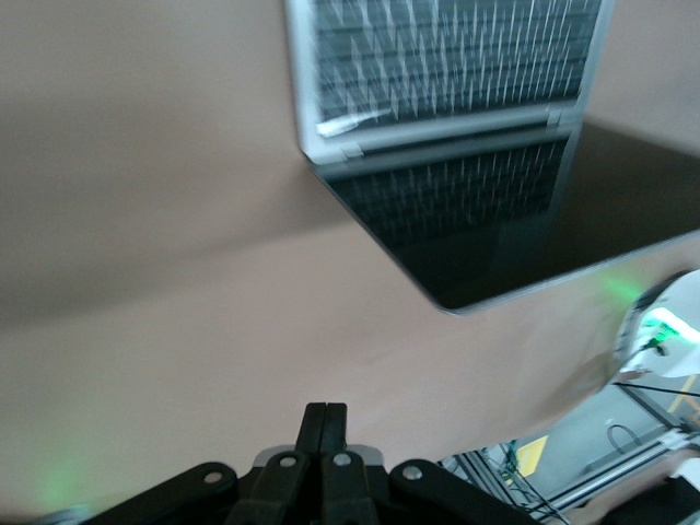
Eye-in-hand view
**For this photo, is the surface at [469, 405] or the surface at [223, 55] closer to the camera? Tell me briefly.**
It's the surface at [223, 55].

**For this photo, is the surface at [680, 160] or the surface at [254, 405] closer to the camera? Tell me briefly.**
It's the surface at [680, 160].

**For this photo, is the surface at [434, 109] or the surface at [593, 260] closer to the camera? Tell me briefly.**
It's the surface at [593, 260].

